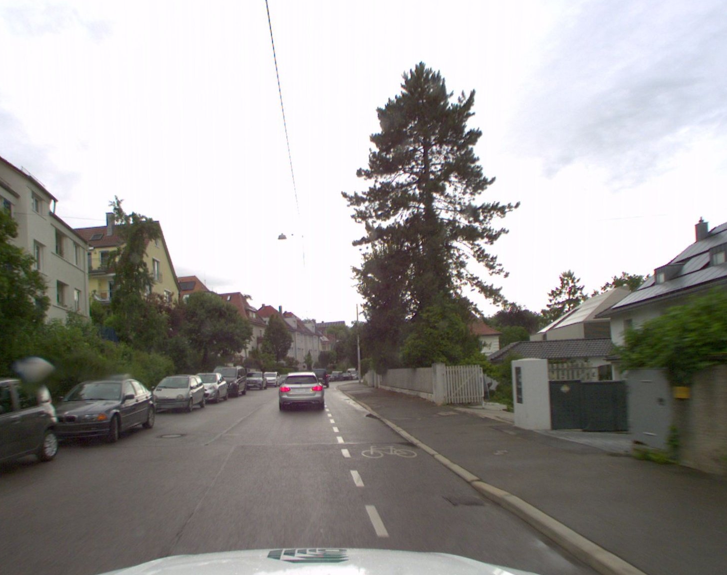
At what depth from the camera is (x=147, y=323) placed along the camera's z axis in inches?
1206

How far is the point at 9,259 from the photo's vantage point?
12.6 metres

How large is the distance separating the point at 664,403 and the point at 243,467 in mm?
5990

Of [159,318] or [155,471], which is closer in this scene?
[155,471]

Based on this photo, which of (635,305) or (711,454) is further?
(635,305)

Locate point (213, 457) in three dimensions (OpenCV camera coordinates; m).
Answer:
(-2.75, 3.02, 8.22)

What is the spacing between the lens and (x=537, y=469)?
264 inches

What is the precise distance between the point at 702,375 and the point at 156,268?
4987 centimetres

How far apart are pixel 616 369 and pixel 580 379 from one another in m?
4.04

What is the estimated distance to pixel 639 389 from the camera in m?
7.28

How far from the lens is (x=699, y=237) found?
3362 centimetres

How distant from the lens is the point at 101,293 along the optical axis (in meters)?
42.5

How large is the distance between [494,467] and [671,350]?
2.65 metres

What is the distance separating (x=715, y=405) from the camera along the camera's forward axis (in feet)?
19.9

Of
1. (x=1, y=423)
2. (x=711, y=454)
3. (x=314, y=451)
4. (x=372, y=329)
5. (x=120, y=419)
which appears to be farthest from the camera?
(x=372, y=329)

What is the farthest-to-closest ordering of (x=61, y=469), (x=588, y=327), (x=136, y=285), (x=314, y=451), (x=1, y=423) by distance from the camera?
(x=588, y=327)
(x=136, y=285)
(x=314, y=451)
(x=61, y=469)
(x=1, y=423)

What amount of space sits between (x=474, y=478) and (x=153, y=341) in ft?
93.1

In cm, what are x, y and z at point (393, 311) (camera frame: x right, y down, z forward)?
(123, 114, 2280)

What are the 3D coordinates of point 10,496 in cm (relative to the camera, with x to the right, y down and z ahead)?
(-454, 260, 539)

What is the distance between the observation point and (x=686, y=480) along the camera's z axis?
5.75 metres

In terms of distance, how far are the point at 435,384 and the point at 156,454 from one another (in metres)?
11.7

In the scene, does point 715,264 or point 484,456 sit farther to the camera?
point 715,264

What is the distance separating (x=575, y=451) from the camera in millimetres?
7943
